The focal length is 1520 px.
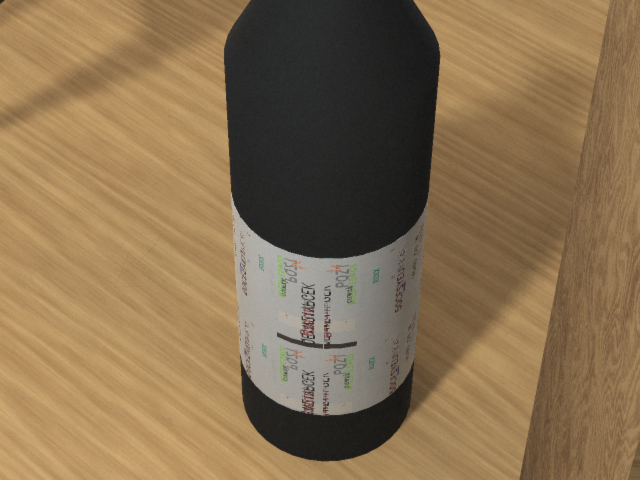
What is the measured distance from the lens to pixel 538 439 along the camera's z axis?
2.035 feet

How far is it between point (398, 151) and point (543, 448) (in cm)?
13.1

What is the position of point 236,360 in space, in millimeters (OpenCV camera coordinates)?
(-44, 64, 805)

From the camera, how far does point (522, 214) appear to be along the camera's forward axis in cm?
87.6

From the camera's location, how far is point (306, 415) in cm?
73.6

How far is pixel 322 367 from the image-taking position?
70.5 centimetres

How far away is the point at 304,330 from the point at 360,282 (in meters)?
0.04

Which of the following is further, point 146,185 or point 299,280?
point 146,185

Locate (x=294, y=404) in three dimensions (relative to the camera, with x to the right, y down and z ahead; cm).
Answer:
(-1.2, 7.9, 73.2)

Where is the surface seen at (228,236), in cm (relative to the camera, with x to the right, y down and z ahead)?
(-5.2, -0.2, 86.3)

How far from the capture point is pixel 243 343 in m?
0.74

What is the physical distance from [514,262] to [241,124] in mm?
281

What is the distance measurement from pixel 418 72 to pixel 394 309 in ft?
0.44

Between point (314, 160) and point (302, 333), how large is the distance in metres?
0.11

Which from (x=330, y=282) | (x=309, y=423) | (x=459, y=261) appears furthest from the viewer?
(x=459, y=261)

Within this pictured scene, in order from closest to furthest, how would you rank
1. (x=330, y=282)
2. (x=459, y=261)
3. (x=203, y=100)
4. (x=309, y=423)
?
(x=330, y=282) → (x=309, y=423) → (x=459, y=261) → (x=203, y=100)

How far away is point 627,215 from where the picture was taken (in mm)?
410

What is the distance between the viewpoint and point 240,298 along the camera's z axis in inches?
28.06

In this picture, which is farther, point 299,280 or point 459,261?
point 459,261

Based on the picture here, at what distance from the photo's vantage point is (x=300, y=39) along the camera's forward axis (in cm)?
58.0

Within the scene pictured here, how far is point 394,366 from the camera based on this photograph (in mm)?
726

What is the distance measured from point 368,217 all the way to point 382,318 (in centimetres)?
7.3
